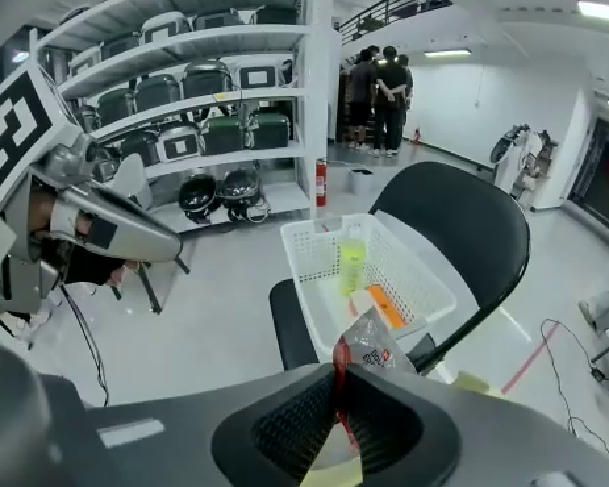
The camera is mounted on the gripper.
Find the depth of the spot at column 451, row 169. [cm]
37.8 centimeters.
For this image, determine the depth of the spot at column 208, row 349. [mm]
869 millimeters.
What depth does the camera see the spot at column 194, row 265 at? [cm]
138.2 centimeters.
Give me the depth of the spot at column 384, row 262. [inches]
19.0 inches.
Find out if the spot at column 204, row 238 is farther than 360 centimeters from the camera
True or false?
False.
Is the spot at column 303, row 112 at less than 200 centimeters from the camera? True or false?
True.
